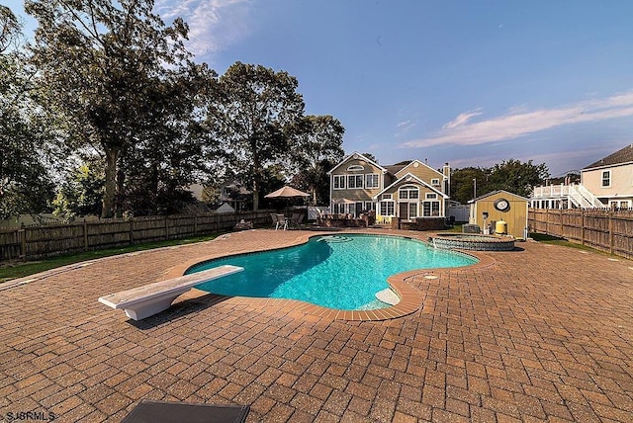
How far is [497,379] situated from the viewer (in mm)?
2650

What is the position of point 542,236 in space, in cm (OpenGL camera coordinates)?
(1225, -137, -1461)

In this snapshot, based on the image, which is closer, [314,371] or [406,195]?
[314,371]

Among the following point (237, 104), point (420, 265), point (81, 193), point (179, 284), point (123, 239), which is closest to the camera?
point (179, 284)

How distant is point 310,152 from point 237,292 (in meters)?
28.8

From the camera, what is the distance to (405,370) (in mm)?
2773

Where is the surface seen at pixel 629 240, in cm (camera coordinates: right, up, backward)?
(1007, -94, -867)

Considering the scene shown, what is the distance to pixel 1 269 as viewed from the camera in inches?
302

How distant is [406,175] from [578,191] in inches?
541

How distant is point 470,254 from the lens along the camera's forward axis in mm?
9797

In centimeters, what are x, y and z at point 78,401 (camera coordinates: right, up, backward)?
(-205, -164, -232)

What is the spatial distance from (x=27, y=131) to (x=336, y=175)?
21.1m

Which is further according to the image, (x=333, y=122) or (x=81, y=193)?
(x=333, y=122)

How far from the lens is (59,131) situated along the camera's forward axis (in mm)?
13523

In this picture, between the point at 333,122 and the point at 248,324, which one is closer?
the point at 248,324

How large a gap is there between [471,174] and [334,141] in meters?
31.4

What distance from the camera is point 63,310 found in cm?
439

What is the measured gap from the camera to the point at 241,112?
965 inches

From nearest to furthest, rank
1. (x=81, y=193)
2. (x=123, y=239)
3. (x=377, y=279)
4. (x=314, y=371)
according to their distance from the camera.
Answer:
1. (x=314, y=371)
2. (x=377, y=279)
3. (x=123, y=239)
4. (x=81, y=193)

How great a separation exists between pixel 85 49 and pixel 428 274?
18349 millimetres

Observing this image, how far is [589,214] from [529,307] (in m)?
10.4

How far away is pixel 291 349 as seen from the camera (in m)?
3.17

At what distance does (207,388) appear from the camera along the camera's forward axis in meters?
2.49
